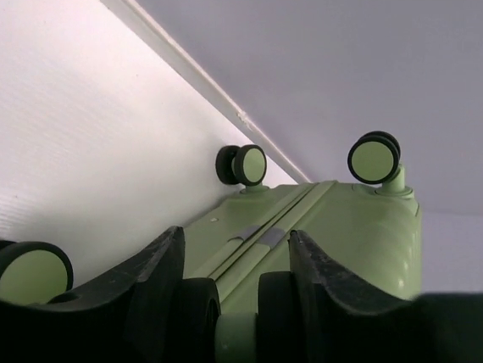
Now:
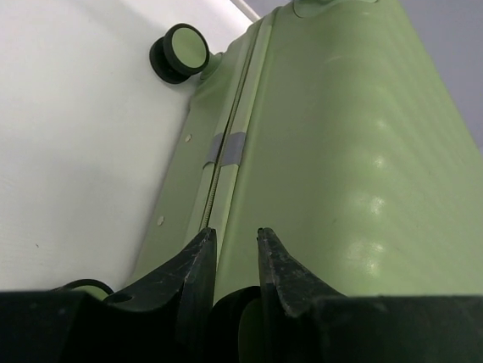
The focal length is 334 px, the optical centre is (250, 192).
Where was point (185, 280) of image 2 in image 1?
on the gripper
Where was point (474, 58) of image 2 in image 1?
[429, 162]
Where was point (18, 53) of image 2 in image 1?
out of view
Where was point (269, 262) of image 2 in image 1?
on the gripper
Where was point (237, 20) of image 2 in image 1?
[171, 92]
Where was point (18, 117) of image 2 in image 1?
out of view
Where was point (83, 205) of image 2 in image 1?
out of view
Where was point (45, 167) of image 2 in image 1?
out of view
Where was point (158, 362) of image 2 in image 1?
on the gripper
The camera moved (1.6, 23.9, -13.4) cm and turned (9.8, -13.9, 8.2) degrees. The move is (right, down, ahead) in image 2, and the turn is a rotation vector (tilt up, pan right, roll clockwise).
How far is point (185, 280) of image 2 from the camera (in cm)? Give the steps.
Match in image 1: it moves with the camera, so can't triangulate
Estimated depth ≈ 8.5 cm
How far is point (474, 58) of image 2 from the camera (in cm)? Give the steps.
Match in image 1: (429, 162)
Lens distortion: small
Corrected for the turn = (429, 162) rotated by (-9.8, 13.9, -8.2) degrees = (546, 183)
Shift in y = 183 − 58 = 125 px
Pixels from centre = 183 − 192 = -9 px
Depth = (focal length × move down − pixels from centre × move ahead) / shift = (334 × 23.9 − (-9) × (-13.4)) / 125 = (7982.6 − 120.6) / 125 = 7862 / 125 = 62.9 cm
